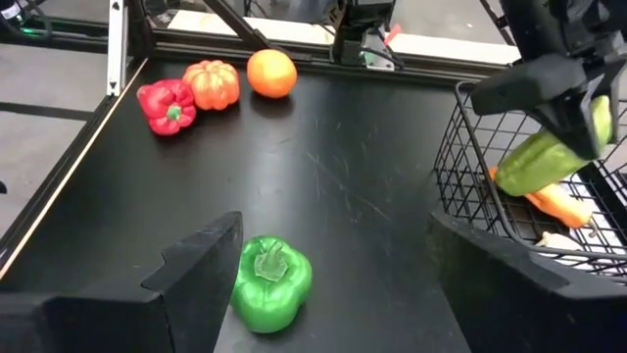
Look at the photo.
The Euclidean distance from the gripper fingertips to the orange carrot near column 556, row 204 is 406 millimeters.
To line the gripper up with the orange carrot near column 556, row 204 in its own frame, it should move 292 millimeters right and 113 millimeters down.
